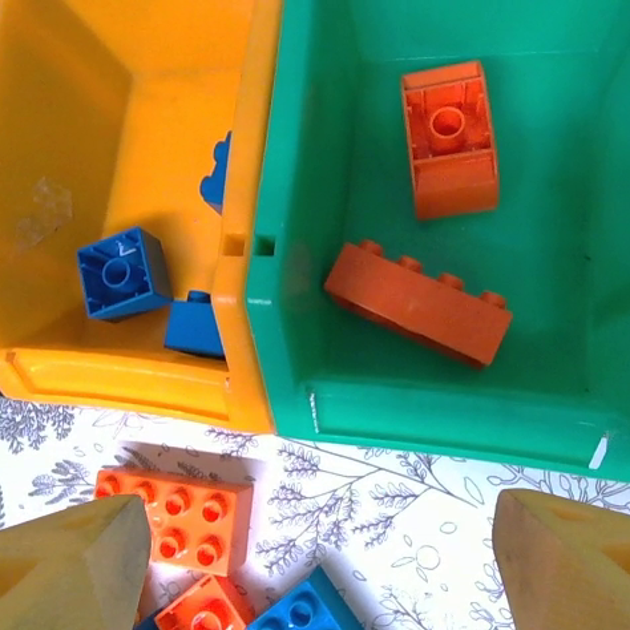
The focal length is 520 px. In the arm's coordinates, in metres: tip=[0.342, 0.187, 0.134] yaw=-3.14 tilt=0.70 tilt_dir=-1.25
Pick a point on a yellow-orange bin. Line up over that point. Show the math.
Yellow-orange bin: at (100, 103)
Spot straight below the gripper: (395, 470)
Error right in the picture ≈ -0.127 m
Error up in the picture ≈ 0.169 m
Picture right, in the arm's axes = (cos(yaw), sin(yaw)) = (cos(-3.14), sin(-3.14)) = (-1.000, -0.002)
Picture up, in the arm's axes = (-sin(yaw), cos(yaw)) = (0.002, -1.000)
Move = error right · picture right + error up · picture up = -0.127 · (-1.000, -0.002) + 0.169 · (0.002, -1.000) = (0.127, -0.169) m
Goal = tip + move = (0.342, 0.187) + (0.127, -0.169) = (0.469, 0.018) m
Length of the move = √(0.127² + (-0.169)²) = 0.211 m
Already lined up (within 0.02 m)? 0.211 ≥ 0.02, so no
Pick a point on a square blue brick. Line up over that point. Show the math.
Square blue brick: at (122, 266)
Spot straight below the gripper: (395, 470)
Error right in the picture ≈ -0.110 m
Error up in the picture ≈ 0.086 m
Picture right, in the arm's axes = (cos(yaw), sin(yaw)) = (cos(-3.14), sin(-3.14)) = (-1.000, -0.002)
Picture up, in the arm's axes = (-sin(yaw), cos(yaw)) = (0.002, -1.000)
Move = error right · picture right + error up · picture up = -0.110 · (-1.000, -0.002) + 0.086 · (0.002, -1.000) = (0.110, -0.086) m
Goal = tip + move = (0.342, 0.187) + (0.110, -0.086) = (0.452, 0.101) m
Length of the move = √(0.110² + (-0.086)²) = 0.140 m
Already lined up (within 0.02 m)? 0.140 ≥ 0.02, so no
